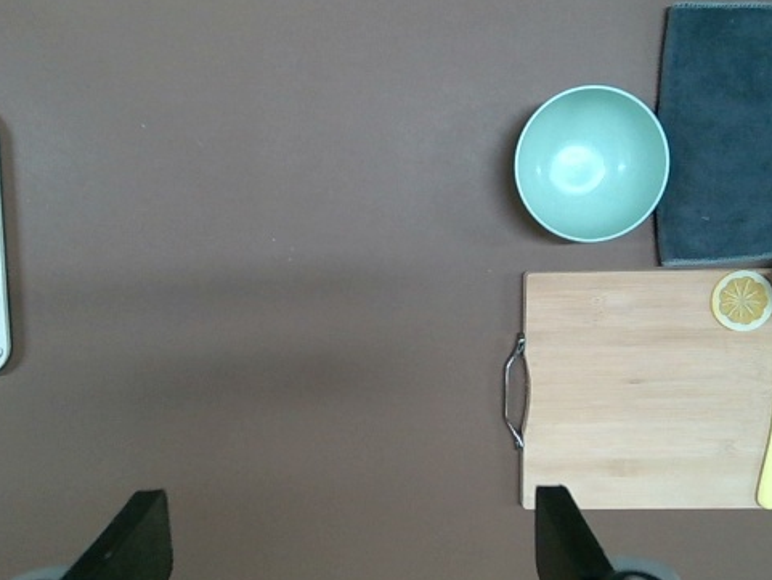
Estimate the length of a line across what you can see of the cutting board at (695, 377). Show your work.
Physical size ≈ 23.6 cm
Edges: (695, 270), (695, 508)
Size in pixels = 508 - 270 = 238 px
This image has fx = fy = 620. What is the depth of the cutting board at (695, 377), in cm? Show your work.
Distance = focal length · physical size / size in pixels = 620 · 23.6 / 238 = 61.5 cm
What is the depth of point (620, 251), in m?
0.594
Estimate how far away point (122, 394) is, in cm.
61.6
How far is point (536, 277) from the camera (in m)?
0.588
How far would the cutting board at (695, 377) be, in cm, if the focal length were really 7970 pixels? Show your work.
Distance = focal length · physical size / size in pixels = 7970 · 23.6 / 238 = 790.3 cm
